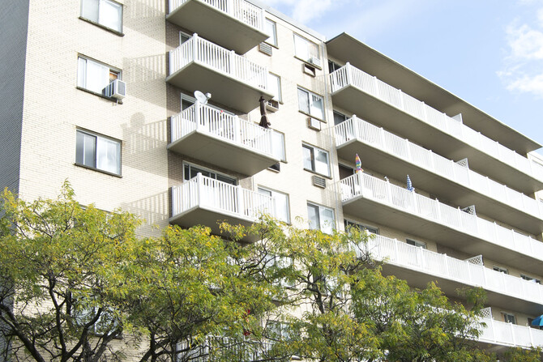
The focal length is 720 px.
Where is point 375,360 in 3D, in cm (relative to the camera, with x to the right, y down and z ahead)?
(310, 536, 2095)

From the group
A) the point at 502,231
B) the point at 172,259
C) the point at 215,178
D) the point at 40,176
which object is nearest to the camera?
the point at 172,259

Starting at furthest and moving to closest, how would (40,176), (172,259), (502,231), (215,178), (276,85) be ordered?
(502,231)
(276,85)
(215,178)
(40,176)
(172,259)

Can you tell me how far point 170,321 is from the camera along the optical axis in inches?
602

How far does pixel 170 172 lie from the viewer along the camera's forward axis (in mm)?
25148

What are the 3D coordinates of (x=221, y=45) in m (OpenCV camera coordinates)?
(-2.02, -5.49, 29.71)

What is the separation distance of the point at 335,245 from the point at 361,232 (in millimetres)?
1494

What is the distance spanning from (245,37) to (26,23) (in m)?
9.05

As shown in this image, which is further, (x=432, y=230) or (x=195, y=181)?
(x=432, y=230)

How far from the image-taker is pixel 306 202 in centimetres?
2976

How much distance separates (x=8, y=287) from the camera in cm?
1541

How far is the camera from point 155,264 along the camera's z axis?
52.4 ft

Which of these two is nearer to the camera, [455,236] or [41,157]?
[41,157]

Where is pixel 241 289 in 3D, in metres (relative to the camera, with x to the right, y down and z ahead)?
(-0.69, 2.53, 16.57)

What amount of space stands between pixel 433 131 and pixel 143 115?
1842 centimetres

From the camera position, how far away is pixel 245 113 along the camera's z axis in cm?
2928

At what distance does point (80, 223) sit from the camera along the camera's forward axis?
51.1ft

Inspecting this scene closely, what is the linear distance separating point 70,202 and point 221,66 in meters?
12.5

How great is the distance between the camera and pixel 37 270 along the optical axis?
1461 cm

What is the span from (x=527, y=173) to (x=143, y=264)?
3371cm

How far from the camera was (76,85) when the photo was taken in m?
23.7

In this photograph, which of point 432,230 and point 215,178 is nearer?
point 215,178

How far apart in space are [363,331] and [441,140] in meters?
22.3
